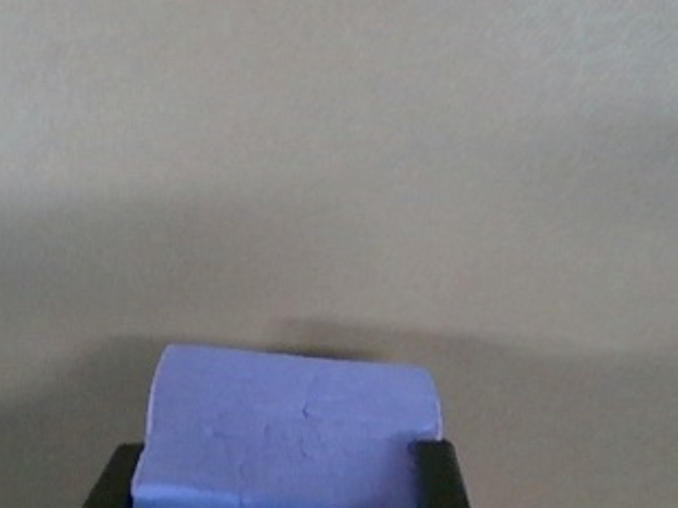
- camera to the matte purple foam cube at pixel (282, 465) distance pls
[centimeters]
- Maybe 14.7cm.
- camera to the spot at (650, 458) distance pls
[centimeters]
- Maybe 23.1cm.
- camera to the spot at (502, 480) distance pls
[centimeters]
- Maybe 23.4cm.
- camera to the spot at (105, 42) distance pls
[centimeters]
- Maybe 21.8cm.
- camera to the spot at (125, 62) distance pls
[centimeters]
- Maybe 21.8cm.
